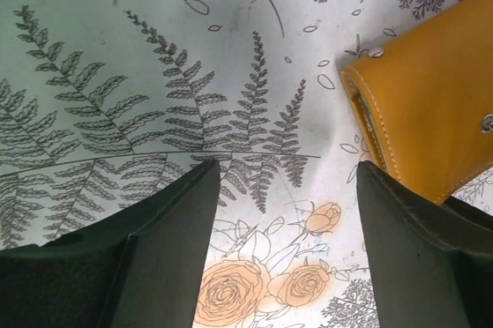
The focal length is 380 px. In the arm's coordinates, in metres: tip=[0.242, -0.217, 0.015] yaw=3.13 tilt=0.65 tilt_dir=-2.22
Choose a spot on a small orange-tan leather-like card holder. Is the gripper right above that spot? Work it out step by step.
Small orange-tan leather-like card holder: at (459, 93)
Where the gripper would land: (276, 154)
Gap right in the picture ≈ 0.071 m
Gap up in the picture ≈ 0.026 m
Picture right, in the arm's axes = (cos(yaw), sin(yaw)) = (cos(3.13), sin(3.13)) = (-1.000, 0.012)
Picture up, in the arm's axes = (-sin(yaw), cos(yaw)) = (-0.012, -1.000)
Move = gap right × picture right + gap up × picture up = 0.071 × (-1.000, 0.012) + 0.026 × (-0.012, -1.000) = (-0.071, -0.025) m
Goal = tip + move = (0.242, -0.217) + (-0.071, -0.025) = (0.171, -0.242) m
Length of the move = √((-0.071)² + (-0.025)²) = 0.075 m
Lined up (within 0.02 m)? 0.075 ≥ 0.02, so no
